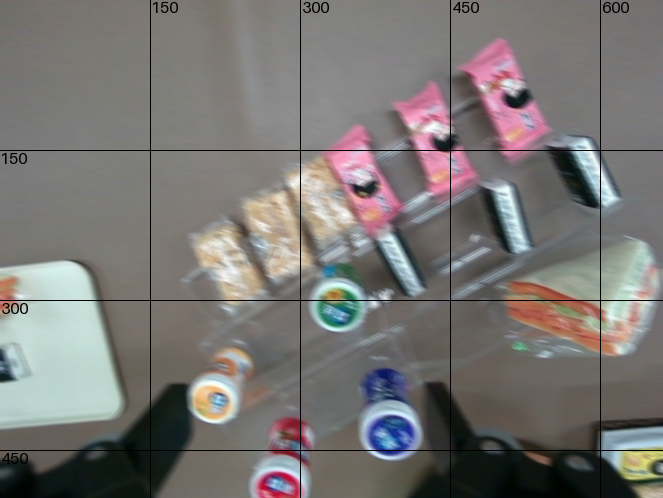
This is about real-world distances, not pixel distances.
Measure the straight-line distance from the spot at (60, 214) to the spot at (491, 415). 71.7 centimeters.
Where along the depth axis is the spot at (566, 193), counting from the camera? 53.1 centimeters.
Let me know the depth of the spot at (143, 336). 61.8 centimeters.
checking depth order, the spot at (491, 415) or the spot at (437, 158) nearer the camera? The spot at (437, 158).
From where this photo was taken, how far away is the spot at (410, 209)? 55.4 centimeters.
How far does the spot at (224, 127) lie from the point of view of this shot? 54.4 centimeters.
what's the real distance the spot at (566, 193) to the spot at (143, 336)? 64.9 centimeters.
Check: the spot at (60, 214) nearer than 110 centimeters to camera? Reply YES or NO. YES.
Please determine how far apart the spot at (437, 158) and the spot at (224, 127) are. 28.8 centimeters.
